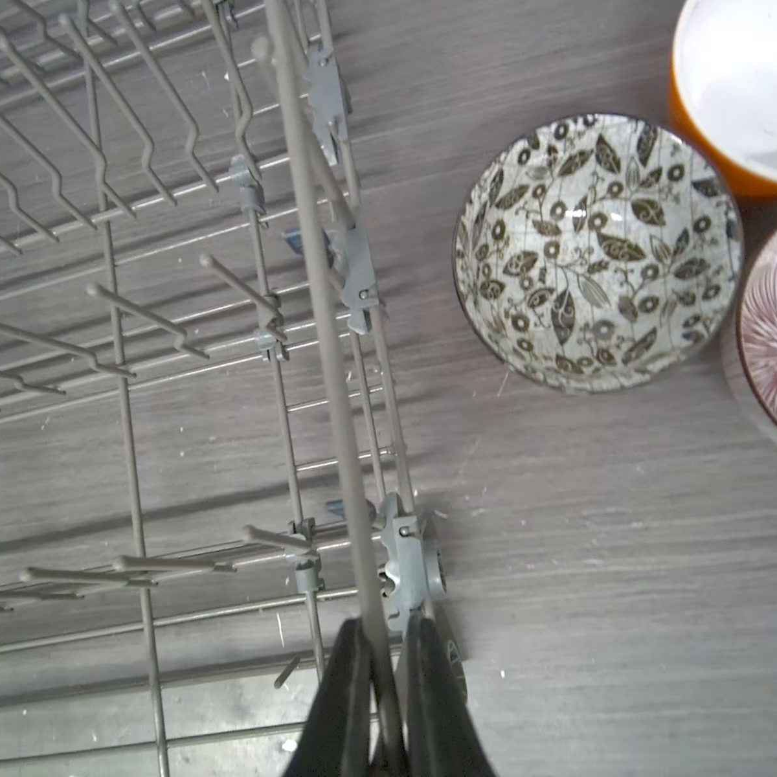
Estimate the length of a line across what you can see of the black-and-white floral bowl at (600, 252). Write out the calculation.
Real span ≈ 11.4 cm
Opposite edges: (526, 135), (667, 369)
Span in the image = √((667 - 526)² + (369 - 135)²) = 273 px
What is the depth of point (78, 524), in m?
0.27
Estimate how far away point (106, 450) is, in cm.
27.1
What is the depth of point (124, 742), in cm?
25.0
